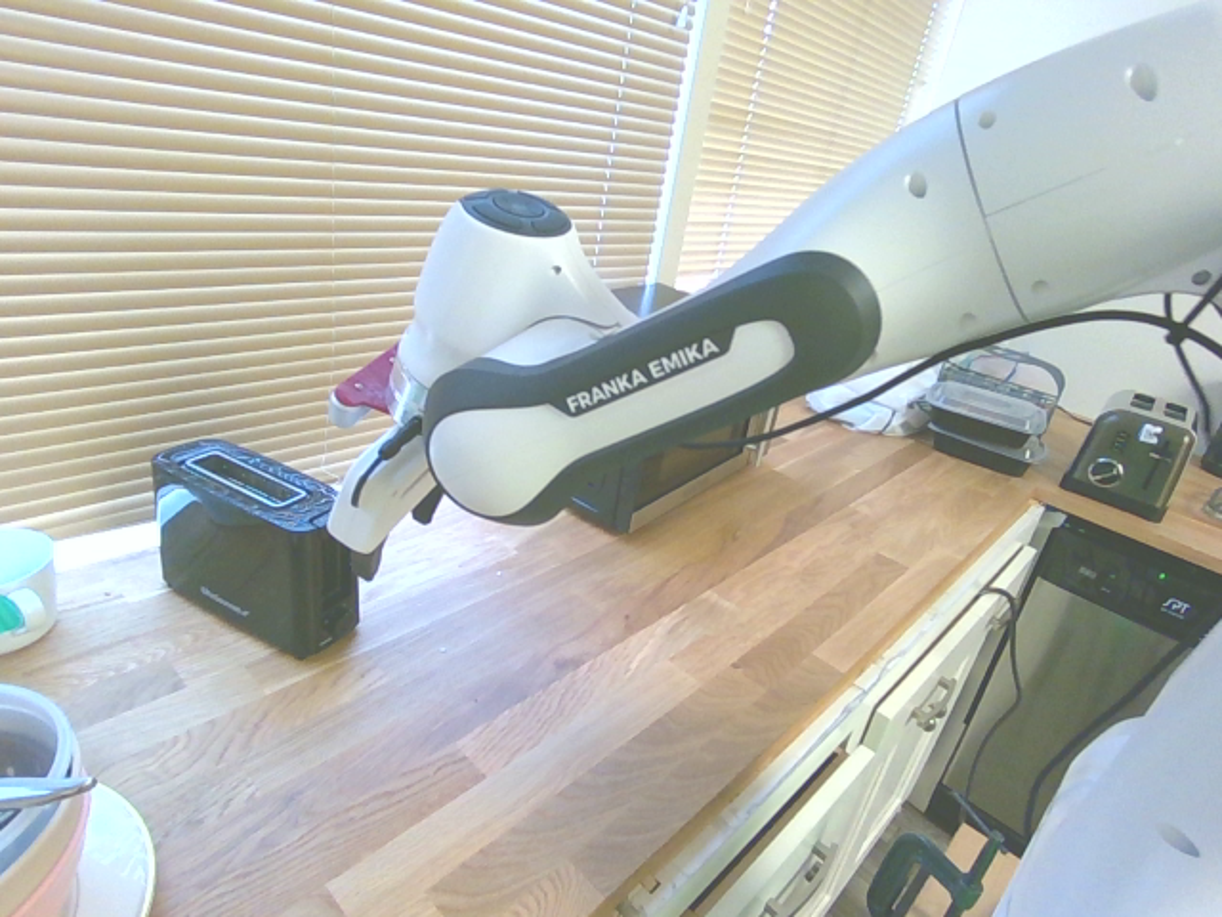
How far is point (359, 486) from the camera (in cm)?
50.3
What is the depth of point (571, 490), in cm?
40.7
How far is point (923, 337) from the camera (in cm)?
34.4
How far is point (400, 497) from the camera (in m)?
0.55
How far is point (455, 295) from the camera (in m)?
0.47
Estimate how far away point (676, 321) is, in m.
0.35
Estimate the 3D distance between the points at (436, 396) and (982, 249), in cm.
27.6
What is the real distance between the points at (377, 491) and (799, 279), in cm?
32.0
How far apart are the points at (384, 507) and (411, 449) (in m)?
0.04
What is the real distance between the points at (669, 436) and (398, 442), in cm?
22.6
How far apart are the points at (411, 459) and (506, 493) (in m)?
0.15
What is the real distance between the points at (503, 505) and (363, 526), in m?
0.16
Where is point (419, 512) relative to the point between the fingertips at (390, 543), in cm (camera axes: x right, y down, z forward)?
2.0, -2.6, 2.5
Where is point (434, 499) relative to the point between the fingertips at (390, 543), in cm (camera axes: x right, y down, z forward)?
3.8, -3.9, 0.8
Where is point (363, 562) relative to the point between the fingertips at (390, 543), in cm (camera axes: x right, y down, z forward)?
-0.6, 0.9, -5.7
